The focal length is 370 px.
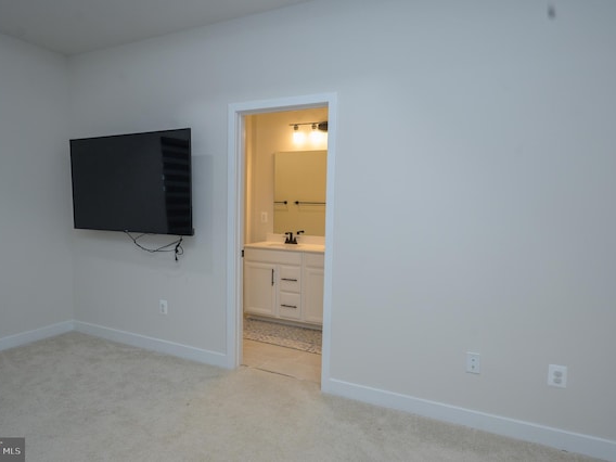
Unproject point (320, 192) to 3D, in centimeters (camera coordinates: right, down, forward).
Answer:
(14, -43, 414)

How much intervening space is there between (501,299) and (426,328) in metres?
0.44

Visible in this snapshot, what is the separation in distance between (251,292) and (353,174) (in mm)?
2167

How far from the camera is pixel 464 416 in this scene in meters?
2.18

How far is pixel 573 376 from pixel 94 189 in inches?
143

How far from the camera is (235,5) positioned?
8.09 feet

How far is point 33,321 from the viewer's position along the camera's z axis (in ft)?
10.8

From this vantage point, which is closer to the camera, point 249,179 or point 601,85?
point 601,85

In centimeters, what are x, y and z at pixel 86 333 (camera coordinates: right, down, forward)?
(-215, 99, 352)

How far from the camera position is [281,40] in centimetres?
252

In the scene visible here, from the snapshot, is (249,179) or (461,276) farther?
(249,179)

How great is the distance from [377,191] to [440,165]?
1.28ft

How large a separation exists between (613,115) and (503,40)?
65cm

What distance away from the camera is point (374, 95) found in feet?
7.53

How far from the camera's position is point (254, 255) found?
399cm

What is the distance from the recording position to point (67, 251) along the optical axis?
11.7ft

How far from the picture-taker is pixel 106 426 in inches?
80.8

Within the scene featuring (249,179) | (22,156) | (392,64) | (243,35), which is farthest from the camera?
(249,179)

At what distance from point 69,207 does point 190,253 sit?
1562 millimetres

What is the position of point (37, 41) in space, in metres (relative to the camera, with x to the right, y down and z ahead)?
(-2.32, -1.62, 3.11)

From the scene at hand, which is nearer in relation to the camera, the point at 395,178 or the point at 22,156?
the point at 395,178

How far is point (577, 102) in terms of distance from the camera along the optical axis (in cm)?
190

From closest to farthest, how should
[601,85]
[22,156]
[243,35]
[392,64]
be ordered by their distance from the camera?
1. [601,85]
2. [392,64]
3. [243,35]
4. [22,156]
